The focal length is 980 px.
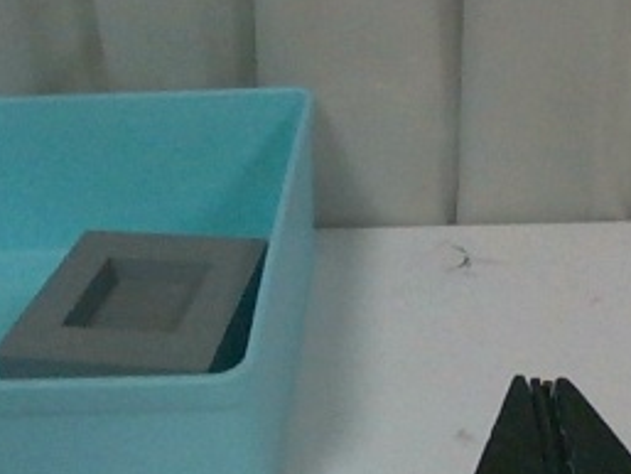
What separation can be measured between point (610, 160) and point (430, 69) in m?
0.121

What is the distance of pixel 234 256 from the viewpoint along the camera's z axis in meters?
0.449

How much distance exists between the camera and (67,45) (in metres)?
0.562

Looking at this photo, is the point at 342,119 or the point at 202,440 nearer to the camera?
the point at 202,440

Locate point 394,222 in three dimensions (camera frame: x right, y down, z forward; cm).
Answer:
(4.9, -1.0, 60.5)

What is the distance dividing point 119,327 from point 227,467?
0.083 m

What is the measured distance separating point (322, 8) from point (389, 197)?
131 millimetres

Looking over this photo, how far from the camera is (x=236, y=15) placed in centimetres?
53.3

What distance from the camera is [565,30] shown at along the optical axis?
50.5 cm

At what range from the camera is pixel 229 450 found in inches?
14.76

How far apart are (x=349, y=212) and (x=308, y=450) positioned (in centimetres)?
18.3

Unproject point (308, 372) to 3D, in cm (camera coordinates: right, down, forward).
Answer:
(-0.3, 6.8, 50.3)

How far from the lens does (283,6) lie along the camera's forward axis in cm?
51.5

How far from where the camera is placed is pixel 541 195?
1.906 feet

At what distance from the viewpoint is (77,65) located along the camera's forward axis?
570 millimetres

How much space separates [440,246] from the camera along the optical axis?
58.3 cm

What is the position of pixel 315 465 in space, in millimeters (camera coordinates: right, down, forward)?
(1, 103, 452)

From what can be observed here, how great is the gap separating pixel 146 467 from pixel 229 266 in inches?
3.91

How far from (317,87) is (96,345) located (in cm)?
20.9
